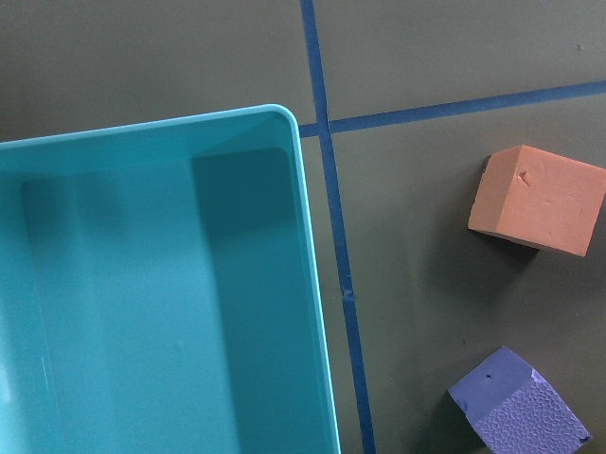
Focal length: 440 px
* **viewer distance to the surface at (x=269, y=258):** 35.9 cm
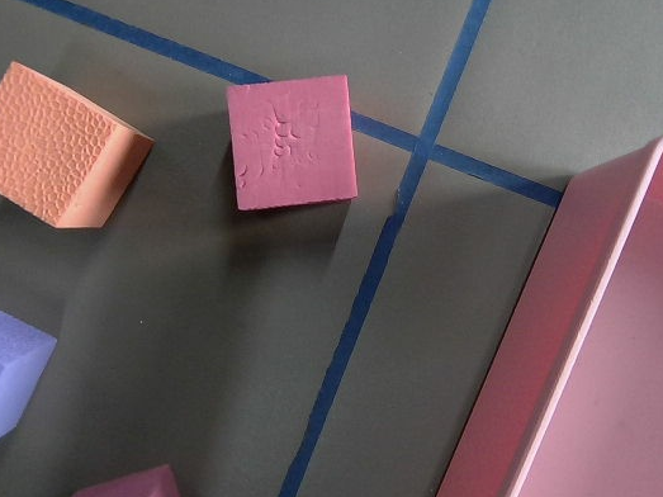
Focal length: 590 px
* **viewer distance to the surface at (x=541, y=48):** 34.9 cm
